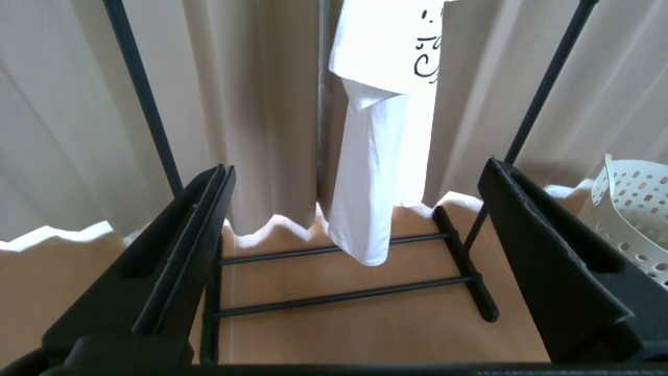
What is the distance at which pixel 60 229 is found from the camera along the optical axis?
41.27 inches

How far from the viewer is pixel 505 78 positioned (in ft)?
3.066

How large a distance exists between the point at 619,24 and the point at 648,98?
0.353 meters

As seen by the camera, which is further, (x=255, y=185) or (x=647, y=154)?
(x=647, y=154)

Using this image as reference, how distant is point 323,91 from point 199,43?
284mm

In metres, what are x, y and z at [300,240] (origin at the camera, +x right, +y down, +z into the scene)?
(-0.105, 0.172, 1.125)

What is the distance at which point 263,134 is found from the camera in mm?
894

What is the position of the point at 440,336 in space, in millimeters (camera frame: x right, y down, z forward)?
(292, 398, 912)

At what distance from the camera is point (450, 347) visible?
0.892 meters

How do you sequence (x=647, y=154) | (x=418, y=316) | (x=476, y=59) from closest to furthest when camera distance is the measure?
(x=476, y=59), (x=418, y=316), (x=647, y=154)

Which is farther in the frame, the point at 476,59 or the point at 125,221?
the point at 125,221

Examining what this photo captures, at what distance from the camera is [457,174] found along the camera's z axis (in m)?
1.200

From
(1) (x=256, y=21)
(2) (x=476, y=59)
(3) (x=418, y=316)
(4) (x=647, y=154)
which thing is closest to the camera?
(1) (x=256, y=21)

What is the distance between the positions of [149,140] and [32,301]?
0.608 metres

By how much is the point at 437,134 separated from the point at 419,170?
343 mm

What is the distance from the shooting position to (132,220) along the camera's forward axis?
1.049 meters

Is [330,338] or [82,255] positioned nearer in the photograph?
[330,338]

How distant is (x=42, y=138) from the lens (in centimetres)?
80.3

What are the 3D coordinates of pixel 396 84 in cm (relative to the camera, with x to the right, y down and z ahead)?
(5.8, -9.4, 30.9)

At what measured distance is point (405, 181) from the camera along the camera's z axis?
0.749 m

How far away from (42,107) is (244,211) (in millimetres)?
526

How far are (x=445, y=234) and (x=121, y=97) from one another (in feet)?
3.242

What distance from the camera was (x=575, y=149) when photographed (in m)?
1.157
